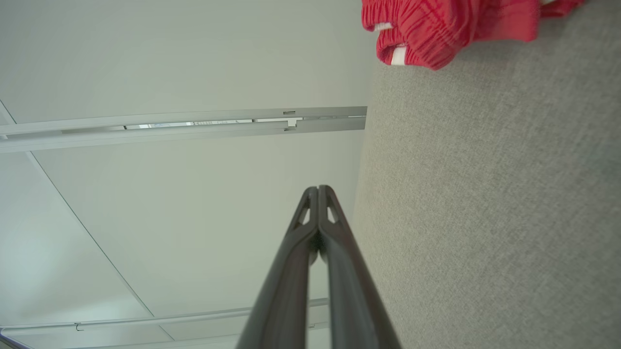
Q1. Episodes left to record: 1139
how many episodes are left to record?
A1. There are 1139 episodes left to record.

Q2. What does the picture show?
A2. A wrist camera view turned on its side, with dark gripper jaws in front of a plain grey surface, a crumpled item at the edge of the frame, and pale panels with metal rails in the background.

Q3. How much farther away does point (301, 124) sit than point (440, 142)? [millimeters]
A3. 485 mm

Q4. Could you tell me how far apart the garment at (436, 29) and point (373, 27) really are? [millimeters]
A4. 87 mm

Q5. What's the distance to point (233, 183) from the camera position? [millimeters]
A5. 766 mm

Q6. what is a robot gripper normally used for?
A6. Grasping and holding objects

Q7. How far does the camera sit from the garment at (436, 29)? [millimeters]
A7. 115 mm

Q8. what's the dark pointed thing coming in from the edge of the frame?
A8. The gripper's jaws

